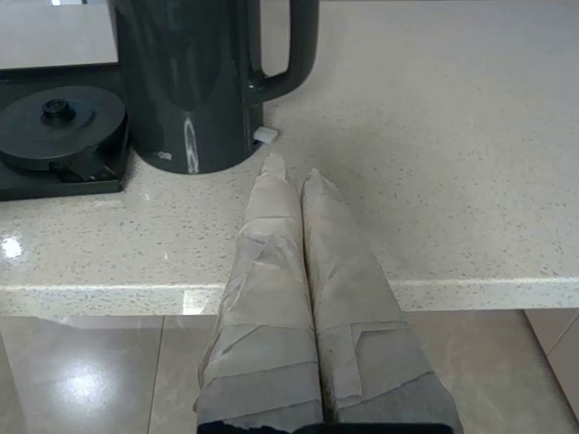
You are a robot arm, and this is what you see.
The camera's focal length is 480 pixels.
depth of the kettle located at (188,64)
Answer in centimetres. 38.8 cm
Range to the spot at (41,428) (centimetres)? 107.5 cm
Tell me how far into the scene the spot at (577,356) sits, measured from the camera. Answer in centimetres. 115.7 cm
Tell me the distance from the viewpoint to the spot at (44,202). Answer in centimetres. 41.5 cm
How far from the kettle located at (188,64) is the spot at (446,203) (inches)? 10.2 in
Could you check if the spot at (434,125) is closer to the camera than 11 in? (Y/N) N
